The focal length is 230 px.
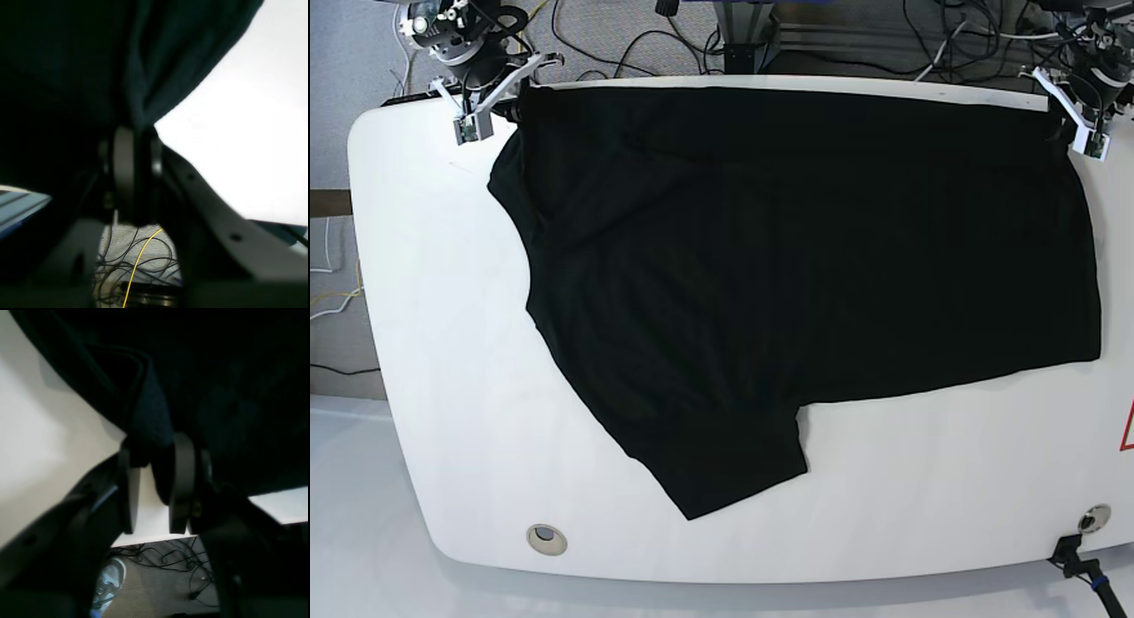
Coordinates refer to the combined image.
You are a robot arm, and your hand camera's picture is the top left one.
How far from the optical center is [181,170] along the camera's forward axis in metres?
0.085

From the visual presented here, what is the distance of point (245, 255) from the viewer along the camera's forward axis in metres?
0.051

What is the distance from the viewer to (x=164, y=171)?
0.088 meters

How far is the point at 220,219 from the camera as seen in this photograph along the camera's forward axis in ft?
0.204
